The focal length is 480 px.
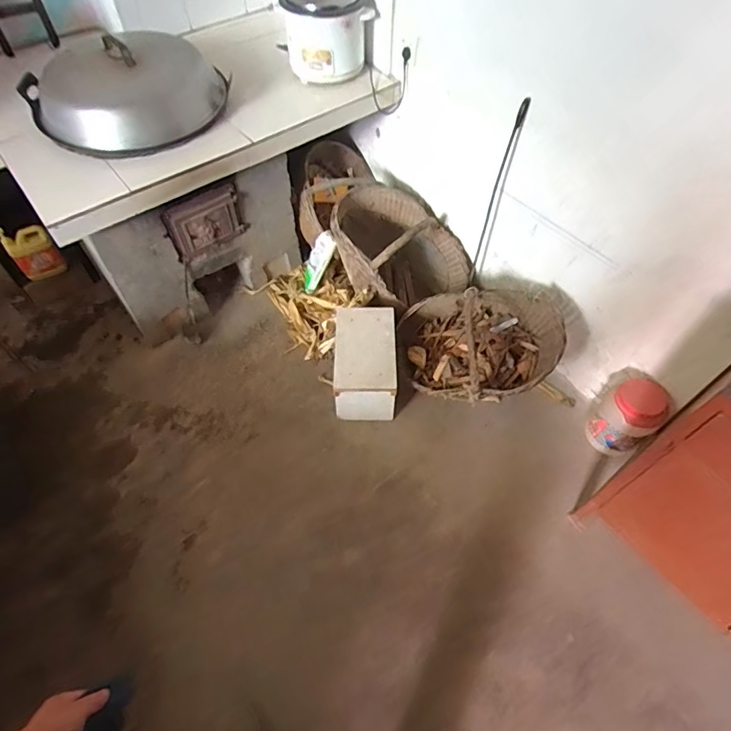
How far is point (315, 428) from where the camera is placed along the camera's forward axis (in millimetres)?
1781

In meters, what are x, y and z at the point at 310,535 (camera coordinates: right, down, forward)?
(-0.180, 0.559, 1.592)

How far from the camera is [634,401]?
1495 mm

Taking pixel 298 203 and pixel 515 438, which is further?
pixel 298 203

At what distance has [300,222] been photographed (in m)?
2.187

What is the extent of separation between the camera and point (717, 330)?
1.322 m

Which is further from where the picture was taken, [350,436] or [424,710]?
[350,436]

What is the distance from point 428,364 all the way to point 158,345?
3.897ft

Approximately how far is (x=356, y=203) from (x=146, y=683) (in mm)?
1749

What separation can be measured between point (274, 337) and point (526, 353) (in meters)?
1.022

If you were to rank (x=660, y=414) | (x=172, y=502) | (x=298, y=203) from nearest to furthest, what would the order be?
(x=660, y=414) < (x=172, y=502) < (x=298, y=203)

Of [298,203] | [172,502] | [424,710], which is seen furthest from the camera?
[298,203]

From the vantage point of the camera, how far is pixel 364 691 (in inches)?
51.99

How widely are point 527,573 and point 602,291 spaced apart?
93.5 centimetres

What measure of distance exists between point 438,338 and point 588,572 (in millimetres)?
901

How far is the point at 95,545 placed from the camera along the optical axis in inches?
62.26

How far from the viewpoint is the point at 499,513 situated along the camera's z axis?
160.4 centimetres

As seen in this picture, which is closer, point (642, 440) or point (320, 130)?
point (642, 440)

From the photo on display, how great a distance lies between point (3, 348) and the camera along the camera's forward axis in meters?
2.047

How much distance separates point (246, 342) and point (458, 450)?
1.005 metres

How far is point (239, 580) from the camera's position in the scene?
4.975 feet

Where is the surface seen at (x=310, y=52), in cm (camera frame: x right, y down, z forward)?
(-19.2, -108.6, 167.8)

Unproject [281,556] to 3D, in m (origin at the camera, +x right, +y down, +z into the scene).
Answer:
(-0.270, 0.615, 1.557)
